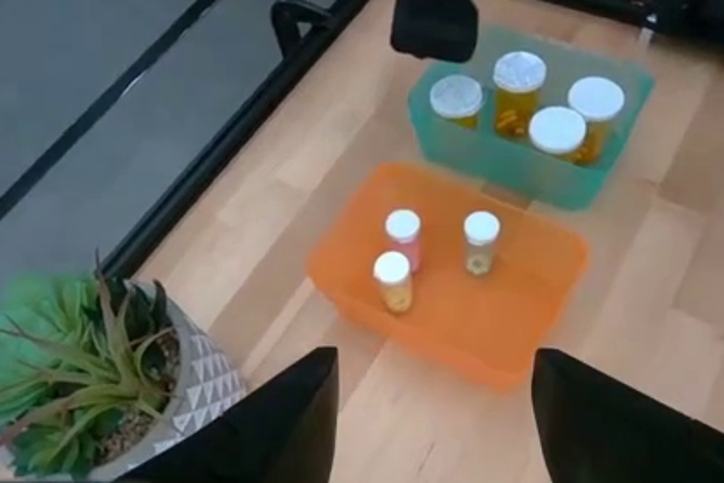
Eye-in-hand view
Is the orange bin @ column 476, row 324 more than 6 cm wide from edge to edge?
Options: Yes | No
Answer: Yes
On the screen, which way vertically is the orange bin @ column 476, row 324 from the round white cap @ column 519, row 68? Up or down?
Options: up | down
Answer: down
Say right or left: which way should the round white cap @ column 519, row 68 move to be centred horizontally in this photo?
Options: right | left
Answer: left
